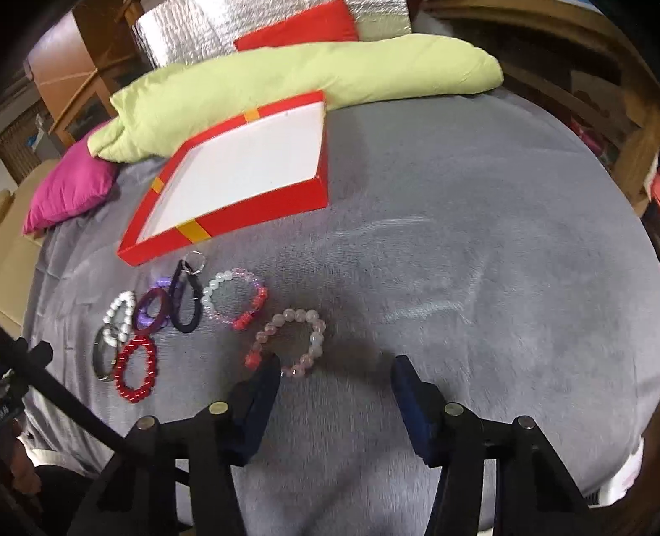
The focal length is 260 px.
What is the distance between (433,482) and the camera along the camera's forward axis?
8.7cm

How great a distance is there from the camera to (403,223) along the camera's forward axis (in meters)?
0.177

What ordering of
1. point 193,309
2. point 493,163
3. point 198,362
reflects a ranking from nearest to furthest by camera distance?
point 198,362 → point 193,309 → point 493,163

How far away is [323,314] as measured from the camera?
0.151 metres

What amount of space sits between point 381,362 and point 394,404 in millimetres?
24

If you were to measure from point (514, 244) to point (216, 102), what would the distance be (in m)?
0.463

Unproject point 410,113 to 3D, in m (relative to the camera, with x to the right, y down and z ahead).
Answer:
(0.109, -0.216, 0.297)

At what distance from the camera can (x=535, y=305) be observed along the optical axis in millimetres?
122

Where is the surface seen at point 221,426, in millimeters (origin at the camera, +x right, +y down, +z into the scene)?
(-35, 50, 66)

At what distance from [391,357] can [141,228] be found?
1.131 feet

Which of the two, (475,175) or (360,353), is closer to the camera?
(360,353)

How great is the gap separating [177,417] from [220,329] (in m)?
0.072

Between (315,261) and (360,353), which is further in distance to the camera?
(315,261)

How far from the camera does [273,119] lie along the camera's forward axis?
36.3 centimetres

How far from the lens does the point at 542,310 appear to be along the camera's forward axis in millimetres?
119

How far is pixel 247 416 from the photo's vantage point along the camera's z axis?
0.071 metres

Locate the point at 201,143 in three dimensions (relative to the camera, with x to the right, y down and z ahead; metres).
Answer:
(-0.230, -0.230, 0.384)

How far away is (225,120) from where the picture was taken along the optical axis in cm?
36.9

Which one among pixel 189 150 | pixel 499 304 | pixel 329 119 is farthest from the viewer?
pixel 189 150

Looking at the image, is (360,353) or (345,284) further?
(345,284)

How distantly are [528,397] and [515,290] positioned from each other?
67 millimetres

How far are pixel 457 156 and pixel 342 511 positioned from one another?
0.971ft

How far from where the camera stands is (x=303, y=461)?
107 millimetres
